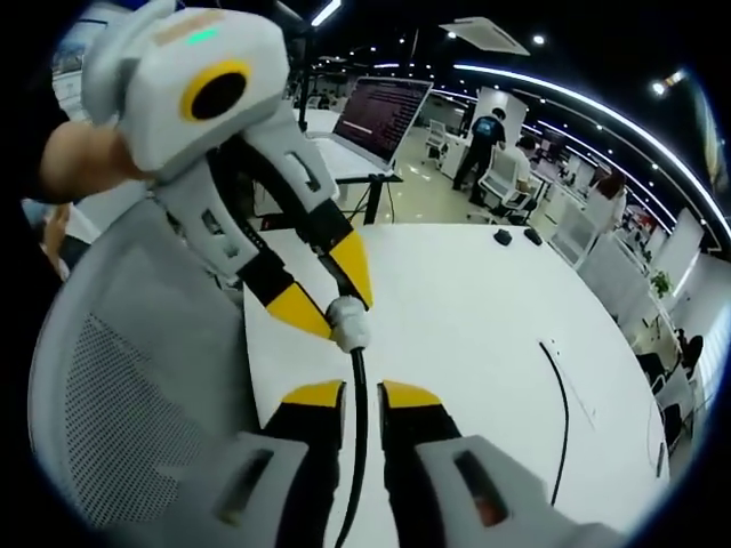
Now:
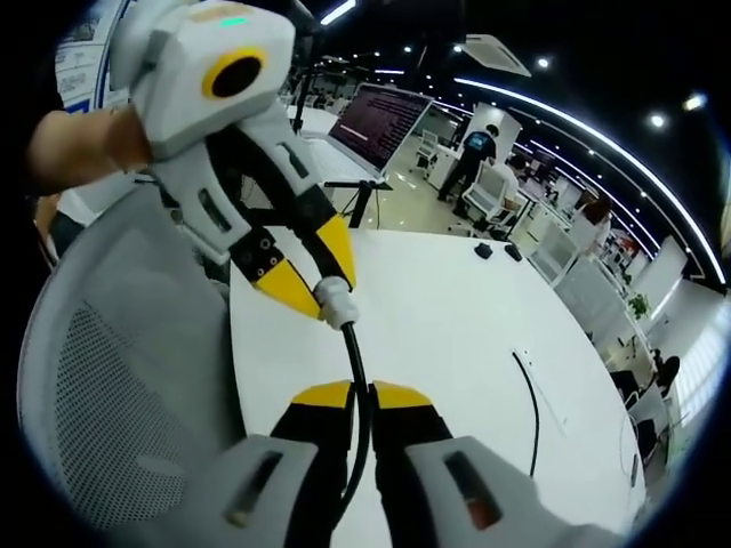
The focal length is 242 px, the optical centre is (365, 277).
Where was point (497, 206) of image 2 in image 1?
[511, 189]
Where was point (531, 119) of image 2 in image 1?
[536, 98]
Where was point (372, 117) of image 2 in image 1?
[374, 109]
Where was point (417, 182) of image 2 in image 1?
[430, 173]
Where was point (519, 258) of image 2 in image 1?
[539, 242]
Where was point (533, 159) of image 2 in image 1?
[543, 139]
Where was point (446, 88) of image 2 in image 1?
[447, 76]
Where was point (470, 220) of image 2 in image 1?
[487, 208]
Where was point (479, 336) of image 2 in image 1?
[503, 326]
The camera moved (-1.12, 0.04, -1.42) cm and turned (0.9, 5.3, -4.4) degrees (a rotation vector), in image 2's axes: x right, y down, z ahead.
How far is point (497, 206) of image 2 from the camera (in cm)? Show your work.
Match in image 1: (511, 189)
Lens distortion: too large to triangulate
Depth ≈ 224.3 cm
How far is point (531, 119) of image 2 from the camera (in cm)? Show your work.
Match in image 1: (536, 98)
Lens distortion: too large to triangulate
Depth ≈ 348.6 cm
